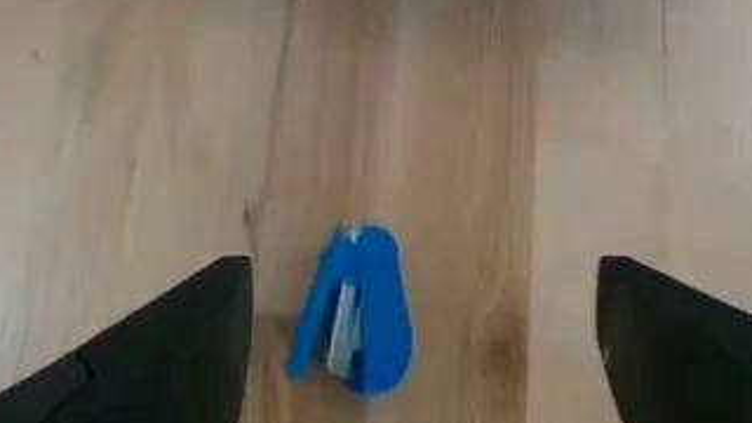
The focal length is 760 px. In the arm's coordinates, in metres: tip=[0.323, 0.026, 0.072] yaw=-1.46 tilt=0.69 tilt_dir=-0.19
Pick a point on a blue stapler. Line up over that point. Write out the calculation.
Blue stapler: at (353, 311)
Where the gripper would land: (327, 331)
Error right in the picture ≈ 0.007 m
Error up in the picture ≈ 0.005 m
Picture right, in the arm's axes = (cos(yaw), sin(yaw)) = (cos(-1.46), sin(-1.46)) = (0.111, -0.994)
Picture up, in the arm's axes = (-sin(yaw), cos(yaw)) = (0.994, 0.111)
Move = error right × picture right + error up × picture up = 0.007 × (0.111, -0.994) + 0.005 × (0.994, 0.111) = (0.006, -0.006) m
Goal = tip + move = (0.323, 0.026) + (0.006, -0.006) = (0.329, 0.020) m
Length of the move = √(0.006² + (-0.006)²) = 0.008 m
Lined up before moving (within 0.02 m)? 0.008 < 0.02, so yes
